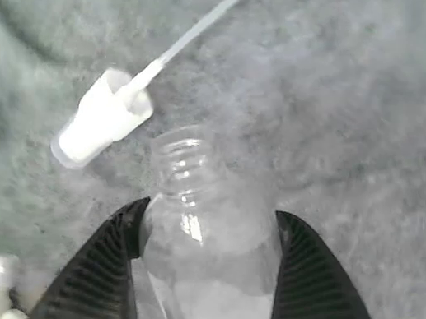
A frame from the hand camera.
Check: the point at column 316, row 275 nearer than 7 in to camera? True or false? true
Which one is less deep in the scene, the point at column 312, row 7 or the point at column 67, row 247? the point at column 312, row 7
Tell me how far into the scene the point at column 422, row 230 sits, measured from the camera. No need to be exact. 7 in
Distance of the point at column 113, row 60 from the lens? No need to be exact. 6 in
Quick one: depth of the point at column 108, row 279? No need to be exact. 4 in
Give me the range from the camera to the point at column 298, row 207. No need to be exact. 7 in
